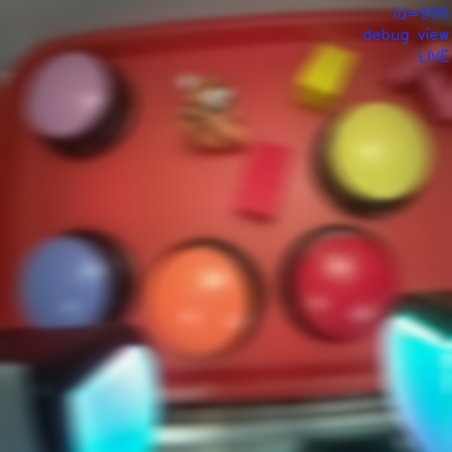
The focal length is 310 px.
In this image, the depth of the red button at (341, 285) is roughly 211 millimetres.
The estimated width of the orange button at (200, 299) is 72 millimetres.
